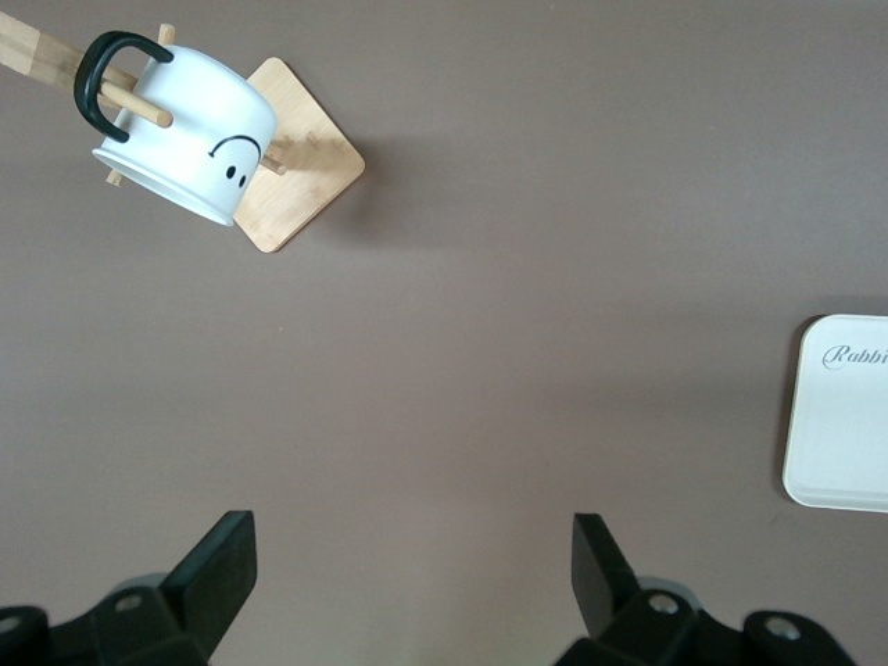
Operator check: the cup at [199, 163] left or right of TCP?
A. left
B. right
A
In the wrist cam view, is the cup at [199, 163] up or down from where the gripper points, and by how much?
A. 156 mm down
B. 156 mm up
B
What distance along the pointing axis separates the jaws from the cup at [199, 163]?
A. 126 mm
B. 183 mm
B
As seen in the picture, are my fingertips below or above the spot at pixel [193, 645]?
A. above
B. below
A
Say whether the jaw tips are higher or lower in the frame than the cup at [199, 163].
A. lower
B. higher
A
